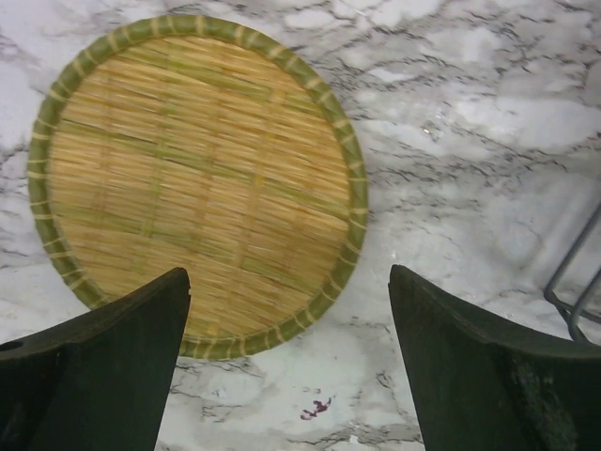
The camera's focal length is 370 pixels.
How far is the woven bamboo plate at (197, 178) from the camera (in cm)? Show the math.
Real span: about 17.4 cm
Edges: (43, 102), (355, 263)
Span in the image = sqrt((355 - 43)^2 + (263 - 102)^2) = 351 px
Distance = focal length * real span / span in the image = 370 * 17.4 / 351 = 18.3 cm
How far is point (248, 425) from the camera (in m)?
0.248
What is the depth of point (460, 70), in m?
0.184
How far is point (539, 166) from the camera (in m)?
0.192
